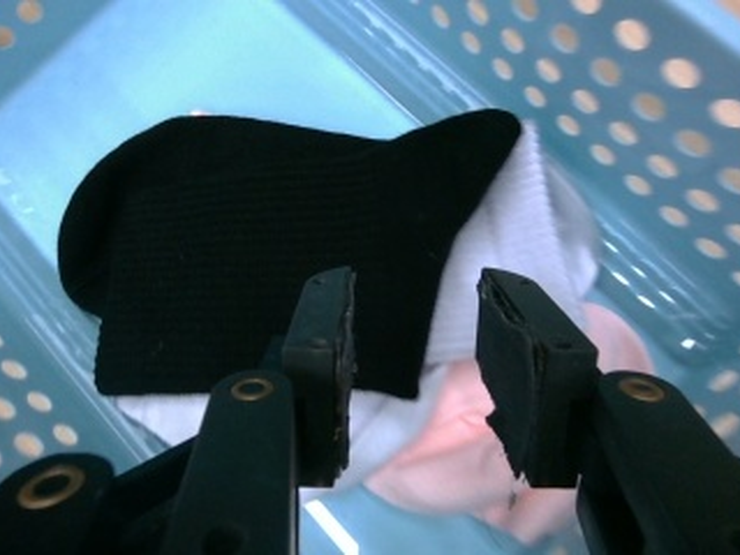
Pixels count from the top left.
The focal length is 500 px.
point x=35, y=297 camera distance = 197 millimetres.
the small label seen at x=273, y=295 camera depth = Not in view.
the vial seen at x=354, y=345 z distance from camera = Not in view.
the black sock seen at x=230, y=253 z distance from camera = 161 millimetres.
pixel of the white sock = x=512, y=243
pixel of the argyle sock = Argyle sock not visible.
